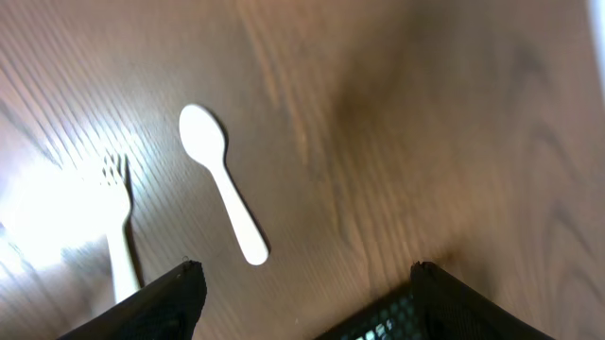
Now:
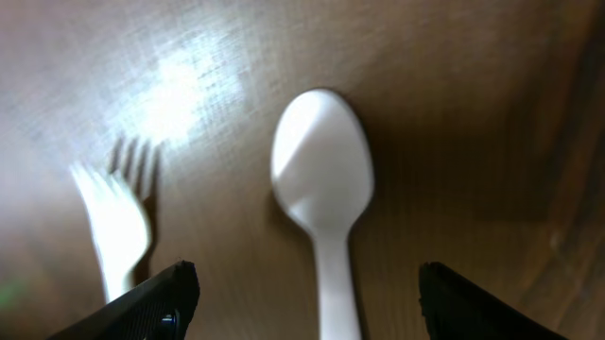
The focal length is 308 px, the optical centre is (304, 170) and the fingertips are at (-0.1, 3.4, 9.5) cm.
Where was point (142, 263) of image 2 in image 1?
[127, 222]
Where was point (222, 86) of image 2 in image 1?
[151, 116]
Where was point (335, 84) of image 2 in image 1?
[197, 100]
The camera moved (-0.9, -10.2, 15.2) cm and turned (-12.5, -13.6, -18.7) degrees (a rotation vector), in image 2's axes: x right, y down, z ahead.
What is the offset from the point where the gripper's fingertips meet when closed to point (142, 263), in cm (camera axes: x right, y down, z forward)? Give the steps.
Match in image 1: (127, 222)
Lens distortion: small
Corrected for the turn = (127, 222) rotated by (12.5, 13.6, 18.7) degrees = (216, 111)
Parallax in y = 111 − 263 = -152 px
Pixels from centre = 111 − 170 = -59 px
Depth = (focal length × move down − pixels from centre × move ahead) / parallax = (308 × (-10.2) − (-59) × 15.2) / (-152) = (-3141.6 − (-896.8)) / (-152) = -2244.8 / (-152) = 14.8 cm
Right of the camera = (x − centre x) × depth / focal length = (142 − 304) × 14.8 / 308 = -7.8 cm
Down from the camera = (y − centre y) × depth / focal length = (263 − 170) × 14.8 / 308 = 4.5 cm
From the fingertips = (right, down, depth) − fingertips = (-7.8, 4.5, 14.8) − (-0.1, 3.4, 9.5) = (-7.7, 1.1, 5.3) cm
Would the fingertips close on that exact spot? no
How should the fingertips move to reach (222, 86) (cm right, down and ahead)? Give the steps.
Match in image 1: (151, 116)
Lens distortion: small
Corrected for the turn = (151, 116) rotated by (12.5, 13.6, 18.7) degrees = (260, 15)
Parallax in y = 15 − 86 = -71 px
Pixels from centre = 15 − 170 = -155 px
Depth = (focal length × move down − pixels from centre × move ahead) / parallax = (308 × (-10.2) − (-155) × 15.2) / (-71) = (-3141.6 − (-2356)) / (-71) = -785.6 / (-71) = 11.1 cm
Right of the camera = (x − centre x) × depth / focal length = (222 − 304) × 11.1 / 308 = -3.0 cm
Down from the camera = (y − centre y) × depth / focal length = (86 − 170) × 11.1 / 308 = -3.0 cm
From the fingertips = (right, down, depth) − fingertips = (-3.0, -3.0, 11.1) − (-0.1, 3.4, 9.5) = (-2.9, -6.4, 1.6) cm
Would the fingertips close on that exact spot? no
